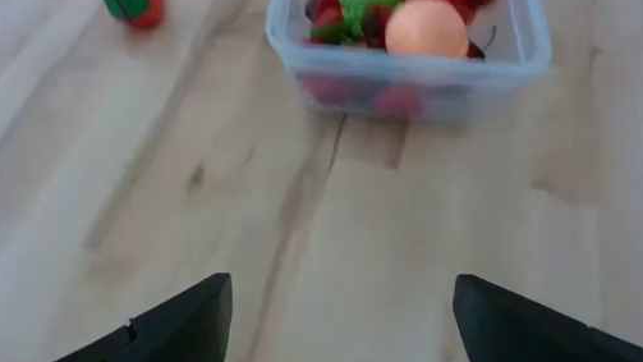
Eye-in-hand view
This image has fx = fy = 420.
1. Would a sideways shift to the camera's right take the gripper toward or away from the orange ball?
toward
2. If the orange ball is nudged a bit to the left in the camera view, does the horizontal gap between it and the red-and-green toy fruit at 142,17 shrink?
yes
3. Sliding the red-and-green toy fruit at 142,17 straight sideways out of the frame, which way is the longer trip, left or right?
right
